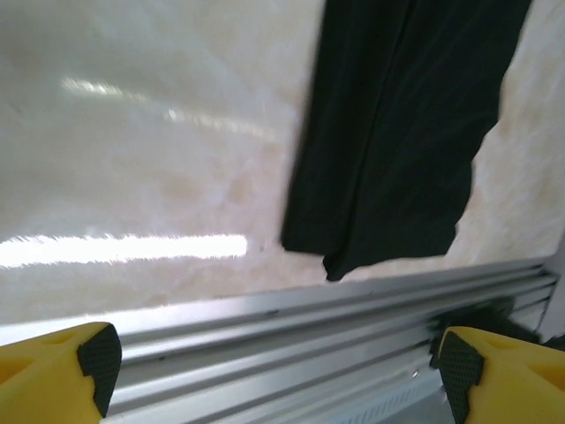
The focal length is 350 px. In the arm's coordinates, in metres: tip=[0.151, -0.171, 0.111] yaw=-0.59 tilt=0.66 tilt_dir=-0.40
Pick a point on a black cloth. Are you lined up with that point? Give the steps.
Black cloth: pixel (409, 74)
Going straight down, the gripper lands at: (155, 230)
Error right in the picture ≈ 0.170 m
Error up in the picture ≈ 0.075 m
Picture right, in the arm's axes = (cos(yaw), sin(yaw)) = (cos(-0.59), sin(-0.59)) = (0.831, -0.556)
Picture up, in the arm's axes = (-sin(yaw), cos(yaw)) = (0.556, 0.831)
Move = error right × picture right + error up × picture up = 0.170 × (0.831, -0.556) + 0.075 × (0.556, 0.831) = (0.183, -0.032) m
New position = tip + move = (0.151, -0.171) + (0.183, -0.032) = (0.334, -0.203) m
Distance to move = √(0.183² + (-0.032)²) = 0.186 m
Lined up (within 0.02 m)? 0.186 ≥ 0.02, so no
